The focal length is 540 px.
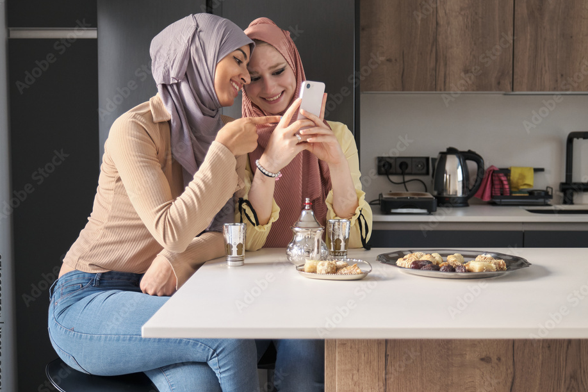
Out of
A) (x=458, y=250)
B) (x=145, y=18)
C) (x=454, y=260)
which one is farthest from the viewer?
(x=145, y=18)

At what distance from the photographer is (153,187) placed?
1.22 meters

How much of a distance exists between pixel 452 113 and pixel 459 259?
185 centimetres

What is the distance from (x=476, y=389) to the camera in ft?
3.39

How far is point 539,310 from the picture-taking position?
86cm

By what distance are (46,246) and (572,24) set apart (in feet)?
8.33

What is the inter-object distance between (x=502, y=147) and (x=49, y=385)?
2.45 m

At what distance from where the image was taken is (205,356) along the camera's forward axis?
1.10 metres

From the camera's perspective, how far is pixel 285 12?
6.93ft

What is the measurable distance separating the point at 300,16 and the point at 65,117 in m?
1.04

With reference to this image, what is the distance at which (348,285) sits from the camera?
1.05 m

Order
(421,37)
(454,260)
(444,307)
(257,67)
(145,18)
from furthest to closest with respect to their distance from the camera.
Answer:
(421,37), (145,18), (257,67), (454,260), (444,307)

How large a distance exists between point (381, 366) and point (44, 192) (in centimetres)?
174

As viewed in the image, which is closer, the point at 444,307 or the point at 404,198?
the point at 444,307

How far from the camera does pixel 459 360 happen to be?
3.36 feet

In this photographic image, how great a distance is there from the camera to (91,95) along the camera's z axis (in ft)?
7.35

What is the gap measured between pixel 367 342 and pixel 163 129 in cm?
74

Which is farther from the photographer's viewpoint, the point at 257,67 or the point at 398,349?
the point at 257,67

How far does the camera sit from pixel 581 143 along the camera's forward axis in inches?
113

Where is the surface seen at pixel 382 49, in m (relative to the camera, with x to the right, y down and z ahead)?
(0.41, -0.69, 2.53)

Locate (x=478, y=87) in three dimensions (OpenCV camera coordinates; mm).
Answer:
(875, -514, 2542)

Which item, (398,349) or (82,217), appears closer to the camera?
(398,349)

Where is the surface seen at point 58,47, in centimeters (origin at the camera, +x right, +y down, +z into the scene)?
(-96, -61, 222)
